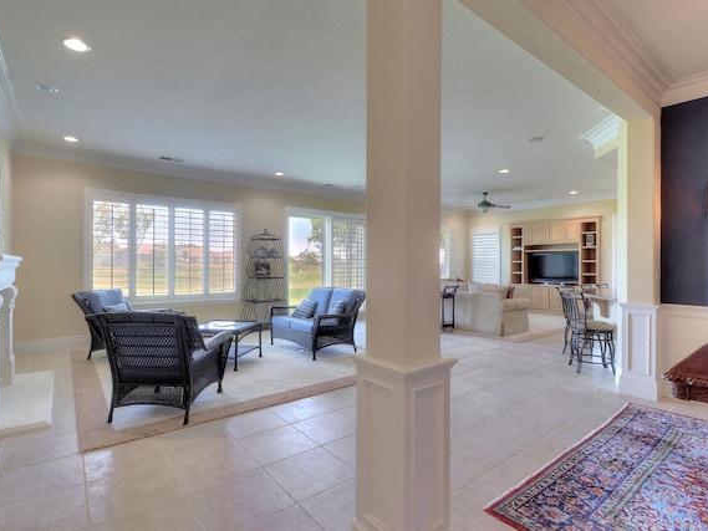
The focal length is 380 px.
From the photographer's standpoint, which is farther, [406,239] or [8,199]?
[8,199]

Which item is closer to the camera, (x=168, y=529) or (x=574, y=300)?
(x=168, y=529)

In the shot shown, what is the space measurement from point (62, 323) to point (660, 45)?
297 inches

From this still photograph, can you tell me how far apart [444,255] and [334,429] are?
8610mm

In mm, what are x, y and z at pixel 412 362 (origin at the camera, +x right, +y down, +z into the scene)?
(237, 393, 1534)

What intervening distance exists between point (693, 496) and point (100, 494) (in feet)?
10.8

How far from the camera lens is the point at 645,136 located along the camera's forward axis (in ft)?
11.9

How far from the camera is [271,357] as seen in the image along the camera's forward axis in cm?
510

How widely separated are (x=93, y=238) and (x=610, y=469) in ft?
22.1

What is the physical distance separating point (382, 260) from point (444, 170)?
5360 millimetres

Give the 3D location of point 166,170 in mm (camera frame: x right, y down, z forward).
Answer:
(-3137, -1577, 6327)

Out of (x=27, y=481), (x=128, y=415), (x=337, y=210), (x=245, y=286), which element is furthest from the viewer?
(x=337, y=210)

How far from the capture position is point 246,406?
11.1 feet

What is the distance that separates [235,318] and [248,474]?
5071mm

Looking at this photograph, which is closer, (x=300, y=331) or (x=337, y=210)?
(x=300, y=331)

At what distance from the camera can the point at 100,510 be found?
1981mm

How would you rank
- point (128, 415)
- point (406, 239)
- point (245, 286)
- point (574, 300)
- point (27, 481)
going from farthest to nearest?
1. point (245, 286)
2. point (574, 300)
3. point (128, 415)
4. point (27, 481)
5. point (406, 239)

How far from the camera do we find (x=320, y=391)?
3.80 metres

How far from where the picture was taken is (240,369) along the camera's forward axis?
4.51m

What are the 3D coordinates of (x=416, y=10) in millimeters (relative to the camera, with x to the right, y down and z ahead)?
(248, -1018, 1515)

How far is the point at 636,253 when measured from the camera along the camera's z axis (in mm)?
3670

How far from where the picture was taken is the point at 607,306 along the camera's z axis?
17.4 feet

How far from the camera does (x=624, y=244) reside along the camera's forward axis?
12.9 ft
